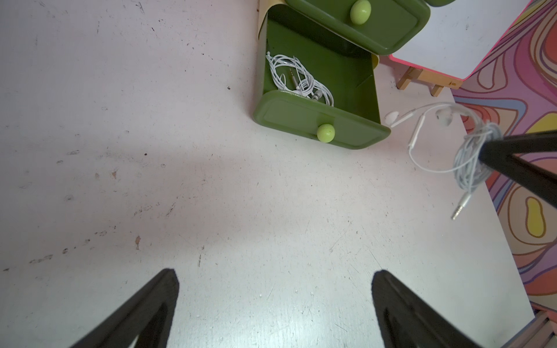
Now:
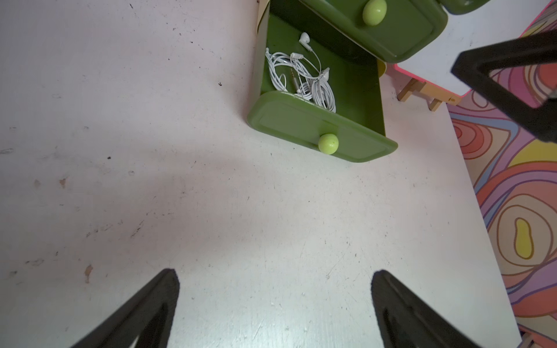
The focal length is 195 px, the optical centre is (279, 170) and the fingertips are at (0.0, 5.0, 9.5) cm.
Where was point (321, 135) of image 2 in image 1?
[319, 126]
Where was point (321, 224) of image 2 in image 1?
[323, 205]
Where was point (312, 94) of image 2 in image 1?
[311, 89]
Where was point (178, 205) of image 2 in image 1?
[201, 190]
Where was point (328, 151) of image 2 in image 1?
[325, 139]
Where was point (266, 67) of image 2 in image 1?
[268, 69]
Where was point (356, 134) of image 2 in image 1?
[351, 123]
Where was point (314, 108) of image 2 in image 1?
[310, 103]
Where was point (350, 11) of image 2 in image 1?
[338, 13]
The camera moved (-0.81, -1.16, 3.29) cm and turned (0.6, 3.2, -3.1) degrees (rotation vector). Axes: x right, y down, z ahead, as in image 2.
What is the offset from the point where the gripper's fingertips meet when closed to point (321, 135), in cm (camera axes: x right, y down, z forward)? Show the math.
In image 1: (319, 126)
Lens distortion: small
Corrected for the turn = (319, 126) rotated by (-0.6, -3.2, 3.1) degrees = (310, 130)
Shift in x = 310 - 321 = -11 px
Pixels from centre = 310 - 279 = 31 px
Depth = (focal length * move right - pixels from centre * move ahead) / shift = (195 * (-0.81) - 31 * 3.29) / (-11) = (-157.95 - 101.99) / (-11) = -259.94 / (-11) = 23.6 cm
Right of the camera ~ 5.1 cm
Down from the camera ~ -4.0 cm
Offset = (right, down, depth) - fingertips = (5.1, -4.0, 23.6) - (0.0, 5.0, 9.5) = (5.1, -9.0, 14.1) cm
If I closed now, would that point be between the fingertips? no
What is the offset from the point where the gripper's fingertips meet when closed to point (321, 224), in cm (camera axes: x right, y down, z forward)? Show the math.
In image 1: (323, 205)
Lens distortion: small
Corrected for the turn = (323, 205) rotated by (-0.6, -3.2, 3.1) degrees = (310, 209)
Shift in y = 209 - 224 = -15 px
Pixels from centre = 209 - 170 = 39 px
Depth = (focal length * move down - pixels from centre * move ahead) / shift = (195 * (-1.16) - 39 * 3.29) / (-15) = (-226.2 - 128.31) / (-15) = -354.51 / (-15) = 23.6 cm
Right of the camera ~ 5.1 cm
Down from the camera ~ 6.1 cm
Offset = (right, down, depth) - fingertips = (5.1, 6.1, 23.6) - (0.0, 5.0, 9.5) = (5.1, 1.1, 14.1) cm
If I closed now, would that point be between the fingertips? no
